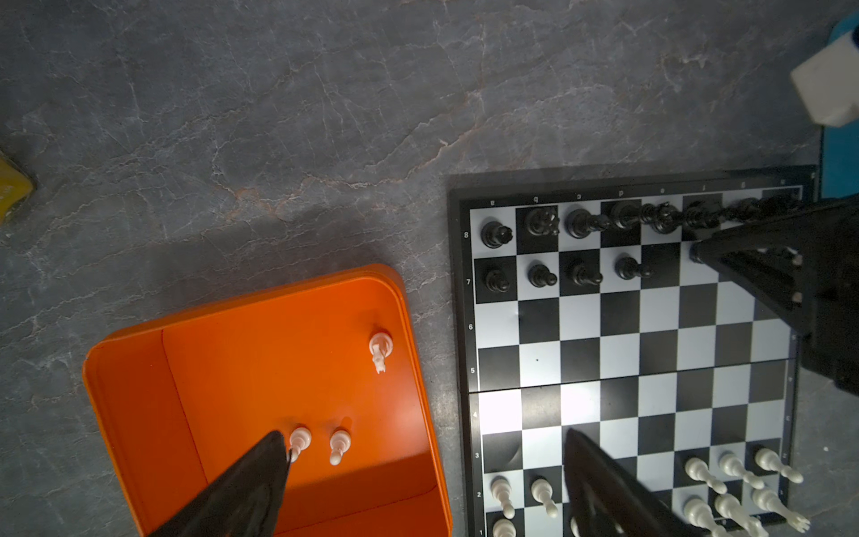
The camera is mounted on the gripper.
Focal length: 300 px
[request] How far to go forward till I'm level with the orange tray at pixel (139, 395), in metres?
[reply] 0.082
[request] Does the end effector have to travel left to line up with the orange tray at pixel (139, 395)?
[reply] yes
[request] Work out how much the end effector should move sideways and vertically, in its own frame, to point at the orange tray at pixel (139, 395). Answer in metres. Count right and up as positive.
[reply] [-0.185, -0.066]
